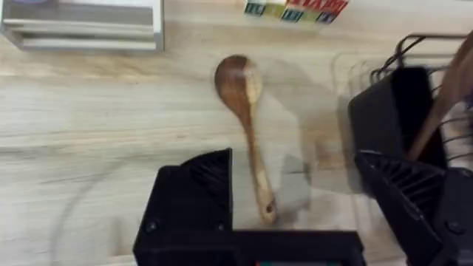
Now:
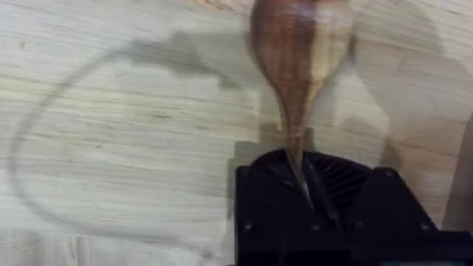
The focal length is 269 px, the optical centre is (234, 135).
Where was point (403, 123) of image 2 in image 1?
[305, 118]
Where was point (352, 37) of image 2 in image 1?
[265, 82]
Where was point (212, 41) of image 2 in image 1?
[199, 95]
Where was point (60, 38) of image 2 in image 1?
[124, 106]
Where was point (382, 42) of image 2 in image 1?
[281, 82]
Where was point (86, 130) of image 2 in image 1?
[141, 149]
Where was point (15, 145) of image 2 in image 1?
[103, 165]
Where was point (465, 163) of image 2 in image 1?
[344, 132]
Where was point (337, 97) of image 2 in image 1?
[267, 110]
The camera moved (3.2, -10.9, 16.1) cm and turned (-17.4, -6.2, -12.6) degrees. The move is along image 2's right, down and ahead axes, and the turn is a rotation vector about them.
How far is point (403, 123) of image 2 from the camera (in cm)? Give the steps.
Same point in image 1: (305, 118)
Lens distortion: small
Without the rotation = (305, 118) rotated by (17.4, 6.2, 12.6) degrees = (354, 52)
Shift in y = 52 − 123 = -71 px
Pixels from centre = 52 − 135 = -83 px
Depth = (focal length × move down − pixels from centre × move ahead) ÷ shift = (269 × (-10.9) − (-83) × 16.1) ÷ (-71) = (-2932.1 − (-1336.3)) ÷ (-71) = -1595.8 ÷ (-71) = 22.5 cm
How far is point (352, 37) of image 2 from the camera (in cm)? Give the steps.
Same point in image 1: (265, 82)
Lens distortion: small
Without the rotation = (265, 82) rotated by (17.4, 6.2, 12.6) degrees = (322, 0)
Shift in y = 0 − 37 = -37 px
Pixels from centre = 0 − 135 = -135 px
Depth = (focal length × move down − pixels from centre × move ahead) ÷ shift = (269 × (-10.9) − (-135) × 16.1) ÷ (-37) = (-2932.1 − (-2173.5)) ÷ (-37) = -758.6 ÷ (-37) = 20.5 cm
